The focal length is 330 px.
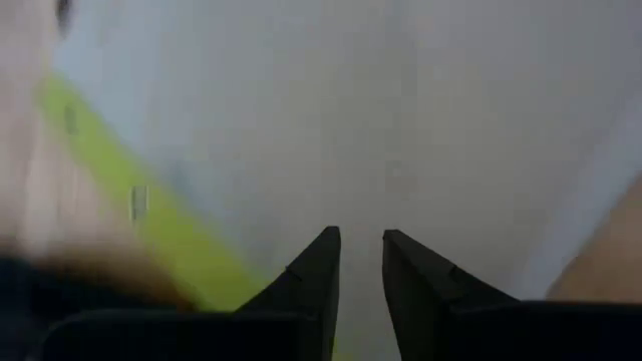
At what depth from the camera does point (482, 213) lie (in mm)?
120

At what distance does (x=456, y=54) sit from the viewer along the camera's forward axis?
0.433 feet

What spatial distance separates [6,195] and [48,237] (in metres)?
0.079

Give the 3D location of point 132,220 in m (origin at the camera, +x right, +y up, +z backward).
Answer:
(-0.117, -0.022, -0.198)

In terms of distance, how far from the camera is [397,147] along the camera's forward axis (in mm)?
136

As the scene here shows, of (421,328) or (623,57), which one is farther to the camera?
(623,57)

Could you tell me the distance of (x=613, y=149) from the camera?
107 mm

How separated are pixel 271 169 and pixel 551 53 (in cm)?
12.4

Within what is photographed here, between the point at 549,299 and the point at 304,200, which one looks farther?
the point at 304,200

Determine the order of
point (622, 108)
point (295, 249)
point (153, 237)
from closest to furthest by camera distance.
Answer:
1. point (622, 108)
2. point (295, 249)
3. point (153, 237)

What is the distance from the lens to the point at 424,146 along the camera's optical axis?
0.132m

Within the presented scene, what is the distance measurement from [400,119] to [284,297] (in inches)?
3.90

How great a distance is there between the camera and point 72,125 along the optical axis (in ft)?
0.789

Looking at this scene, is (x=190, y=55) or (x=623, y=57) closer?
(x=623, y=57)

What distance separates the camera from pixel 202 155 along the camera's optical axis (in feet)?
0.593

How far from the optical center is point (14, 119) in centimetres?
28.1

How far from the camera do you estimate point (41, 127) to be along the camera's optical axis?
25.9 cm

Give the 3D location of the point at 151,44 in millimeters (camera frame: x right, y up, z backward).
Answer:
(-115, 93, -216)

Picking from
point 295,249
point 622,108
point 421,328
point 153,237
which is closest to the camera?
point 421,328

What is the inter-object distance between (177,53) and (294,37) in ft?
0.283

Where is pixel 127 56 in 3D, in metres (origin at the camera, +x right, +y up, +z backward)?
(-0.137, 0.089, -0.225)

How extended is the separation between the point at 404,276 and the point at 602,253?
0.077 metres

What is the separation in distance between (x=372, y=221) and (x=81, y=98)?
0.789ft
